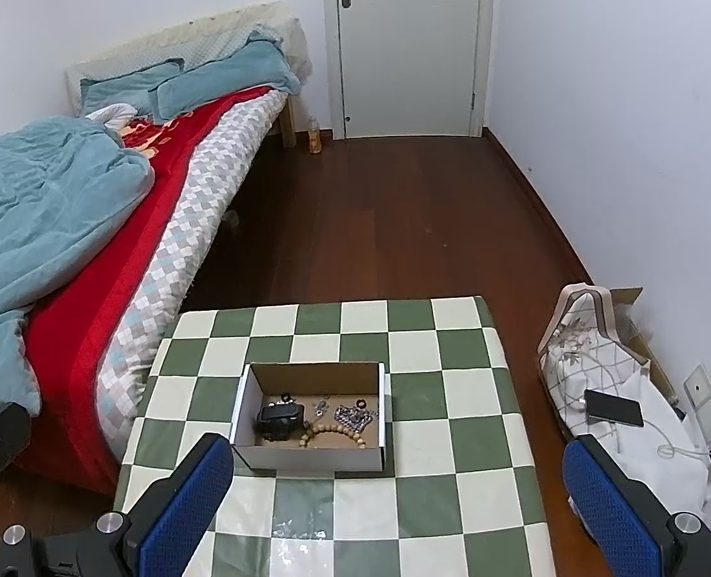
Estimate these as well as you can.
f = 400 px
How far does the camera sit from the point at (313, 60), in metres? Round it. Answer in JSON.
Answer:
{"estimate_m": 2.01}
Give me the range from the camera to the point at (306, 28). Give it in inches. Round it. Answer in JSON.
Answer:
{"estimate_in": 73}
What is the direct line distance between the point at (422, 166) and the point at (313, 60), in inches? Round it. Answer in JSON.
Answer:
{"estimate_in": 35}
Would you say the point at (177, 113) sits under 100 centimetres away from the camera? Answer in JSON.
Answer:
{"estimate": false}
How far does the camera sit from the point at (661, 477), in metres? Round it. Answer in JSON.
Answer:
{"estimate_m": 0.52}
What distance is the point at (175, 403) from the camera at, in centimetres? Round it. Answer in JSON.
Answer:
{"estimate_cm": 54}
